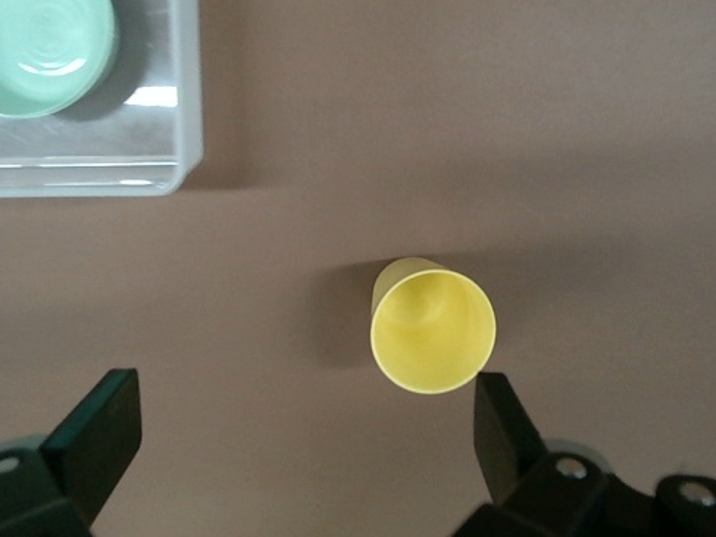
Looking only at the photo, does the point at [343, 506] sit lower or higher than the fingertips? lower
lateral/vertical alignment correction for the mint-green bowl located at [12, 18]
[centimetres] left: 21.7, up: 16.0
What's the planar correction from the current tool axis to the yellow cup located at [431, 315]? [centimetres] right: 7.4, down: 4.9
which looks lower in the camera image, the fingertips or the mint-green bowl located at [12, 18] the fingertips
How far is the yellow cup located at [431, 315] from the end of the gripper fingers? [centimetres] 25.7
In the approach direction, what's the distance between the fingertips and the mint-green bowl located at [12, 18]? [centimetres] 23.8
